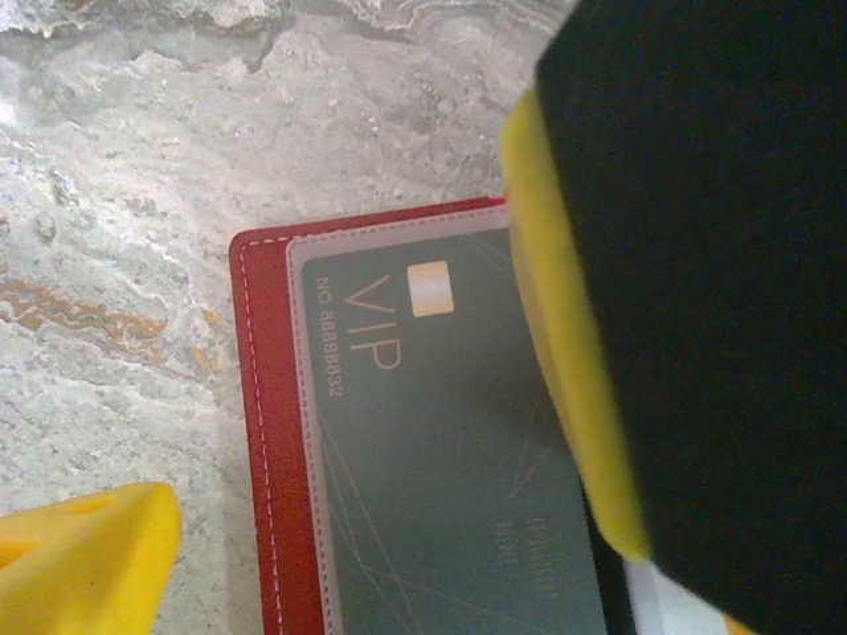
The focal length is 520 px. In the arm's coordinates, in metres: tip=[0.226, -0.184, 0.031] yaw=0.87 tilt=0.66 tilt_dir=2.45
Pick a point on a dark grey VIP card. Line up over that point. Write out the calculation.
Dark grey VIP card: pixel (437, 463)
Going straight down, the gripper lands at: (437, 507)
Offset right in the picture ≈ 0.000 m
Offset up in the picture ≈ 0.009 m
Picture right, in the arm's axes = (cos(yaw), sin(yaw)) = (cos(0.87), sin(0.87)) = (0.645, 0.764)
Picture up, in the arm's axes = (-sin(yaw), cos(yaw)) = (-0.764, 0.645)
Move = offset right · picture right + offset up · picture up = 0.000 · (0.645, 0.764) + 0.009 · (-0.764, 0.645) = (-0.007, 0.006) m
Target = tip + move = (0.226, -0.184) + (-0.007, 0.006) = (0.219, -0.178) m
Distance to move = √((-0.007)² + 0.006²) = 0.009 m
Lined up before moving (within 0.02 m)? 0.009 < 0.02, so yes
